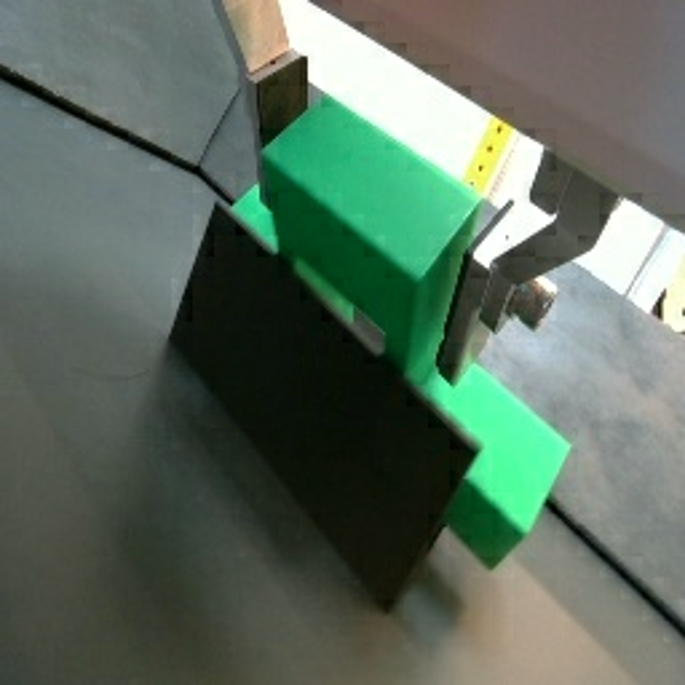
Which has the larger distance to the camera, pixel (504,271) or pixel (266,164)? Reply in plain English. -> It would be pixel (266,164).
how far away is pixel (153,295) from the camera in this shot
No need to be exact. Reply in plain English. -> Approximately 20 cm.
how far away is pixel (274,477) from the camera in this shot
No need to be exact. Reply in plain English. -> Roughly 15 cm.
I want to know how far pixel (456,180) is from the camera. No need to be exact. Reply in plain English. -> 12 cm.
